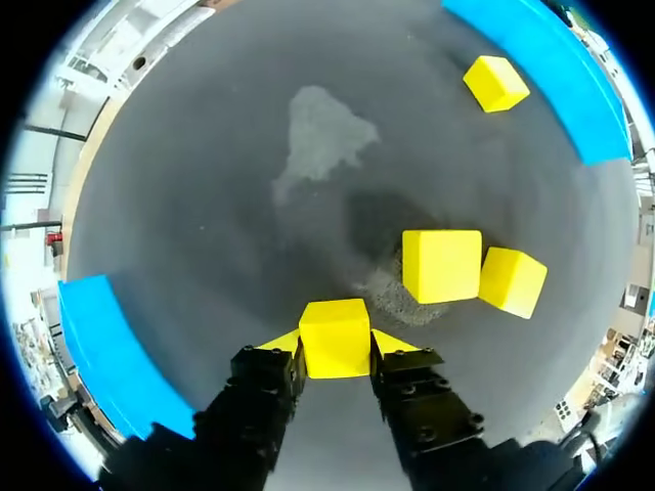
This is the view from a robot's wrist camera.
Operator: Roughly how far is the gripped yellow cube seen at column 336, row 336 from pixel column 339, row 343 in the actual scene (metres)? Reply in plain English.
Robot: The distance separating the gripped yellow cube seen at column 336, row 336 and pixel column 339, row 343 is roughly 0.004 metres.
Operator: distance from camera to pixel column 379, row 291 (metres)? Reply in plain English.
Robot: Pixel column 379, row 291 lies at roughly 0.112 metres from the camera.
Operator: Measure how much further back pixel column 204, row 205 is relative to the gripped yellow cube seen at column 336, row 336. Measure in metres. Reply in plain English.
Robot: Along the optical axis, pixel column 204, row 205 is offset behind the gripped yellow cube seen at column 336, row 336 by 0.026 metres.
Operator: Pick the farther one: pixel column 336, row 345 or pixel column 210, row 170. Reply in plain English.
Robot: Between pixel column 336, row 345 and pixel column 210, row 170, the more distant from the lens is pixel column 210, row 170.
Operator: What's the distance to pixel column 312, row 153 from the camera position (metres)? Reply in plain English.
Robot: From the lens, pixel column 312, row 153 is about 0.108 metres away.
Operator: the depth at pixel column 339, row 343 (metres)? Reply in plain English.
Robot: The range from the camera to pixel column 339, row 343 is 0.087 metres.
